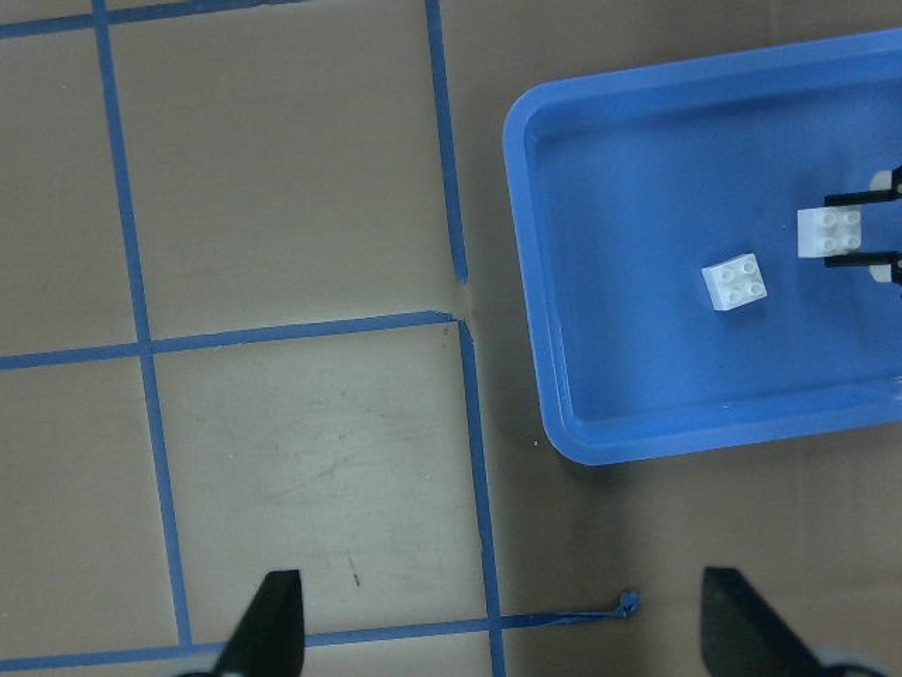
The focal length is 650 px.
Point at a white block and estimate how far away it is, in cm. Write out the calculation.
Pixel: (734, 281)
Opposite edges: (709, 291), (760, 274)
Size in pixels = sqrt((760 - 709)^2 + (291 - 274)^2) = 54 px
True size: about 3.6 cm
Distance = focal length * true size / size in pixels = 650 * 3.6 / 54 = 43.3 cm
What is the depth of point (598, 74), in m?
0.469
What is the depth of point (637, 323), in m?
0.482
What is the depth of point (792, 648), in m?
0.111
